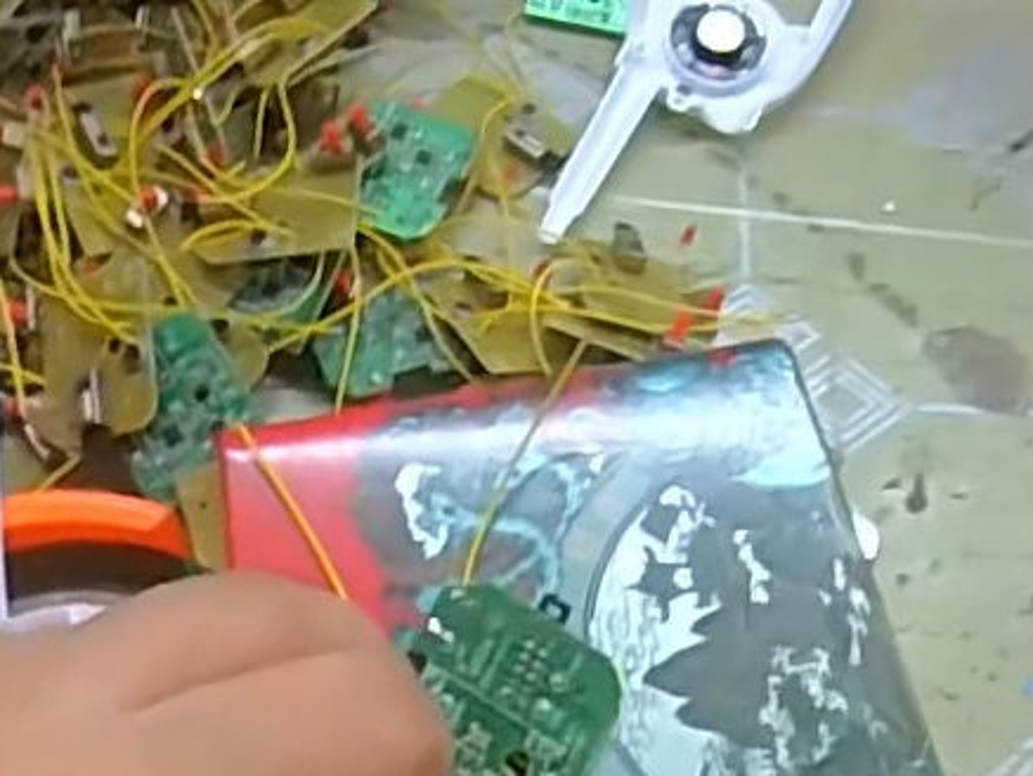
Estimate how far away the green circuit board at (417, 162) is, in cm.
36.8
